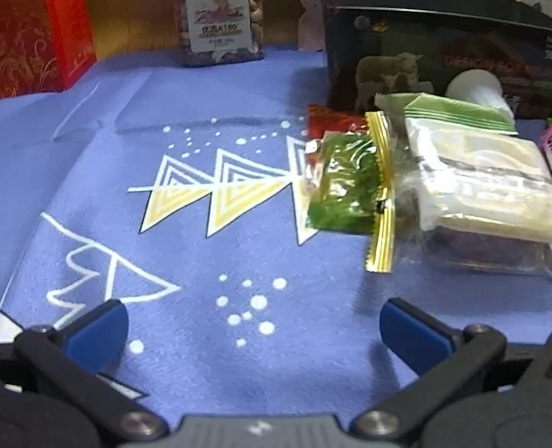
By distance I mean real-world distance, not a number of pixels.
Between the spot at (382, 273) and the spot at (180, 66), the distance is 33 cm.
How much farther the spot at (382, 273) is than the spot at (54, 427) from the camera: 12 cm.
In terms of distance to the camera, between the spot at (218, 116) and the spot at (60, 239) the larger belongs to the spot at (218, 116).
